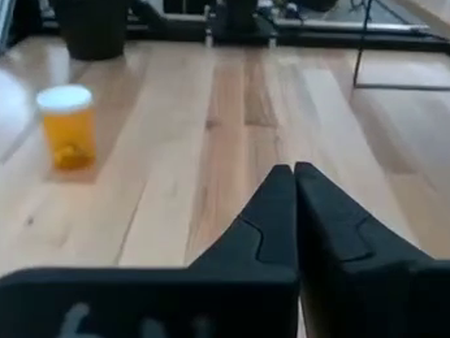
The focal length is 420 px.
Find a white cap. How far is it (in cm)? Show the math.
Position in the image: (61, 100)
Endpoints: (37, 99), (91, 99)
Apparent size = 91 - 37 = 54 px
Real size: about 4.6 cm
Distance = focal length * real size / apparent size = 420 * 4.6 / 54 = 35.8 cm
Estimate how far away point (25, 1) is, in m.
0.690
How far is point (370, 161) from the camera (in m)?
0.416
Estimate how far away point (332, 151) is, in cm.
43.1
